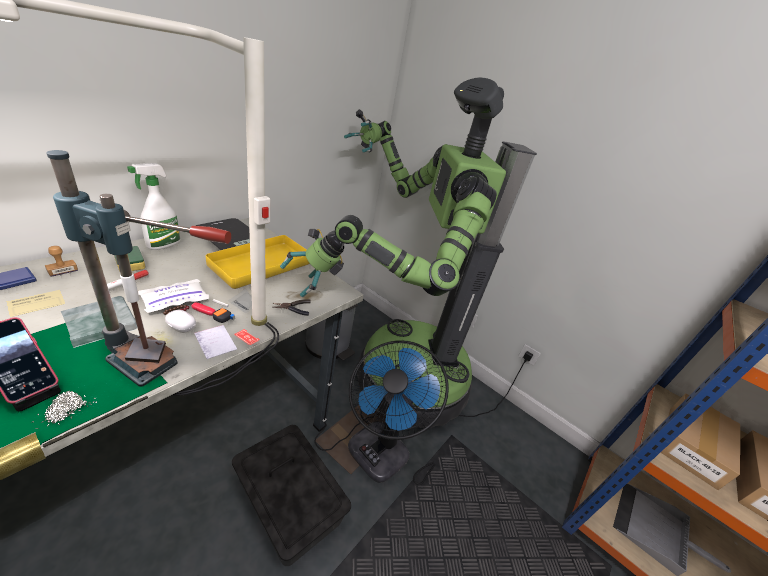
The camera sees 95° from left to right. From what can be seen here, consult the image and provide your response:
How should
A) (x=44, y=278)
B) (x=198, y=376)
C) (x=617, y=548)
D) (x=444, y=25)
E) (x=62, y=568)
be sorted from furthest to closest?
(x=444, y=25)
(x=617, y=548)
(x=62, y=568)
(x=44, y=278)
(x=198, y=376)

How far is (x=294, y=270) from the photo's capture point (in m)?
1.20

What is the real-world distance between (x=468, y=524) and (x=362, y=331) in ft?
3.68

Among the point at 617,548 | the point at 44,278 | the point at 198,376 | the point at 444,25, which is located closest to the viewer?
the point at 198,376

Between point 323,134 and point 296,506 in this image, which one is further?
point 323,134

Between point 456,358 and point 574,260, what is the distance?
0.68 meters

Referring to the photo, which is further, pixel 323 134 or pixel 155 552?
pixel 323 134

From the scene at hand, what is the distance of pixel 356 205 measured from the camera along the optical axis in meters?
1.97

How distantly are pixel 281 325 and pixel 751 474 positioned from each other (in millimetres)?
1442

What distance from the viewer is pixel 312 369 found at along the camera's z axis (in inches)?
71.95

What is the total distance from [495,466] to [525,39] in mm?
1749

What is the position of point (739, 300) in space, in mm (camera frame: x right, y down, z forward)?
(1181, 42, 1169)

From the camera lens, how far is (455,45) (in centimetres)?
150.8

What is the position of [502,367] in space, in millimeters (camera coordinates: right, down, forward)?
(631, 423, 1873)

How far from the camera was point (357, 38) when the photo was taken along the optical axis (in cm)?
145.9

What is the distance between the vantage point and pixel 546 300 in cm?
160.1

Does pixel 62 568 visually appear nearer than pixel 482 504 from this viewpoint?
Yes

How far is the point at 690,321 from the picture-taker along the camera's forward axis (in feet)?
4.19

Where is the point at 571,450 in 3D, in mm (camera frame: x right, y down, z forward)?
(907, 786, 1703)

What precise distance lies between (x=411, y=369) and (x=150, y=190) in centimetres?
103.0

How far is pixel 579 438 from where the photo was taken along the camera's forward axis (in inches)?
66.77

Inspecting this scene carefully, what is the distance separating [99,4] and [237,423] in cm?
143.4

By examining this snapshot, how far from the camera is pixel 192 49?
3.472ft
